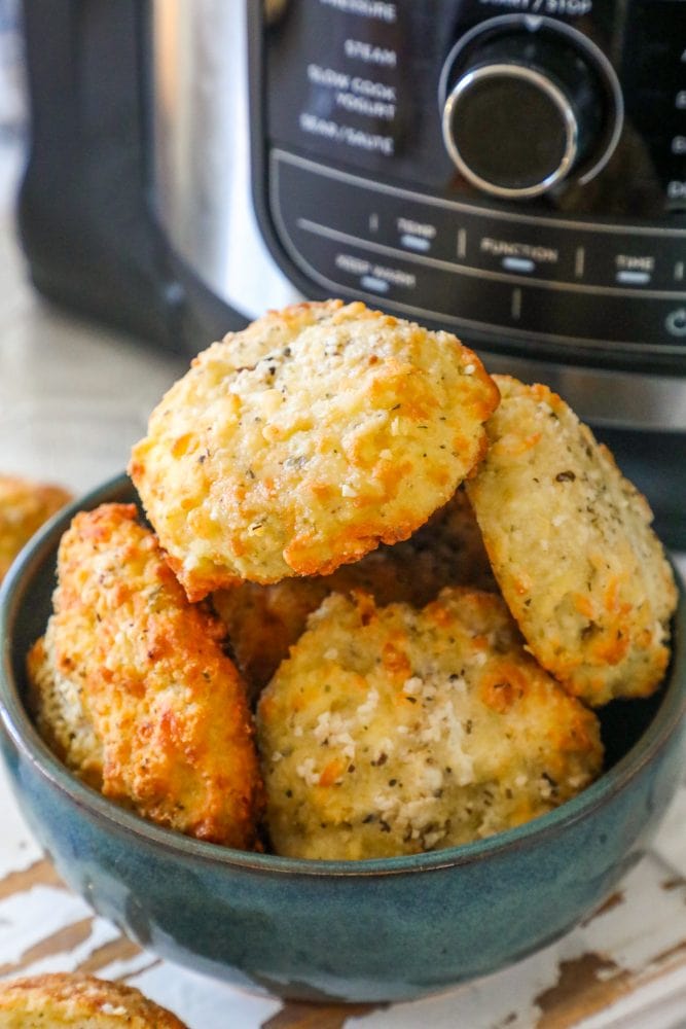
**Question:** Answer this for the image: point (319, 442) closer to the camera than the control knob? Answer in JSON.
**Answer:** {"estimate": true}

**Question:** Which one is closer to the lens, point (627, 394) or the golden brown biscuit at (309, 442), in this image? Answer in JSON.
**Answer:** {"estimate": "golden brown biscuit at (309, 442)"}

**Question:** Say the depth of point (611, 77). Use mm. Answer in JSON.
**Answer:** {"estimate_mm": 477}

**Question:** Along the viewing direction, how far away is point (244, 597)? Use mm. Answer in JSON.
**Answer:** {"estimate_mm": 442}

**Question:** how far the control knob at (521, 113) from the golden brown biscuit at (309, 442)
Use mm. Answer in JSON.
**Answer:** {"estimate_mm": 129}

